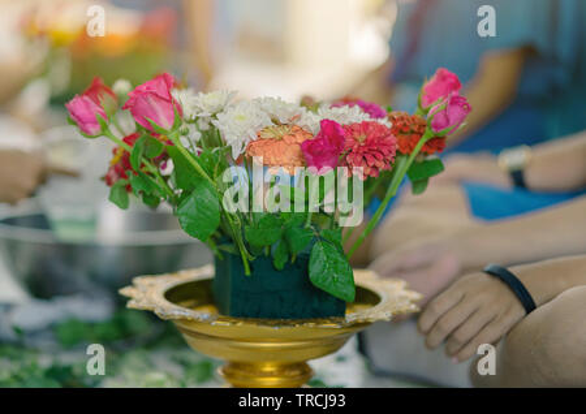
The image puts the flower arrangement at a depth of 880 mm.
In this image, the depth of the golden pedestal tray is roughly 905 mm.
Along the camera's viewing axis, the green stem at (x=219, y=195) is 876 mm out.
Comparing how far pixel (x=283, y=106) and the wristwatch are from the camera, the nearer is pixel (x=283, y=106).
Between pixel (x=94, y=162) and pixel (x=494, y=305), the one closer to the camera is pixel (x=494, y=305).
